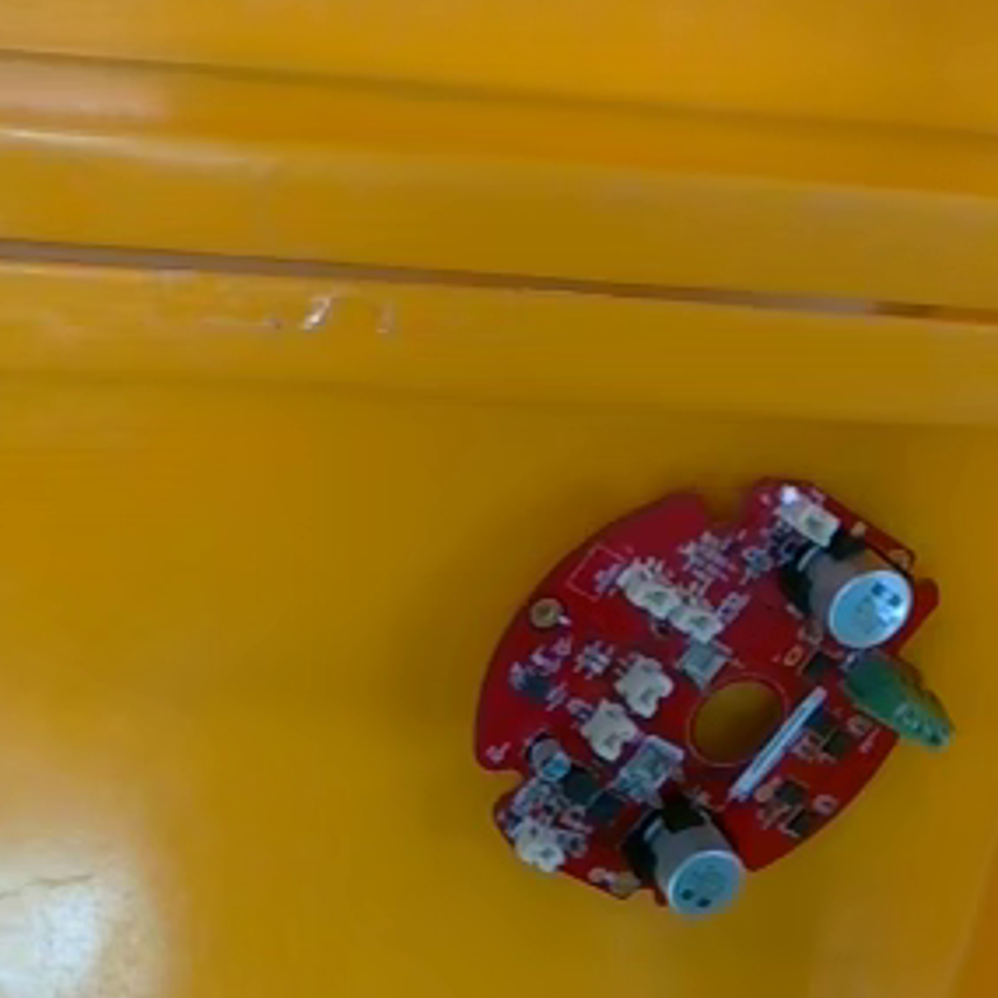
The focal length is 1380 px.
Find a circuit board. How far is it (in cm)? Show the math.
Position in the image: (604, 695)
Opposite edges: (527, 860), (864, 523)
Size in the image = sqrt((864 - 527)^2 + (860 - 523)^2) = 477 px
Real size ≈ 9.1 cm
Depth = focal length * real size / size in the image = 1380 * 9.1 / 477 = 26.3 cm
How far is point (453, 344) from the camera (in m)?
0.184
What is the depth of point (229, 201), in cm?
17.7
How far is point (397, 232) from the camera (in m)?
0.179
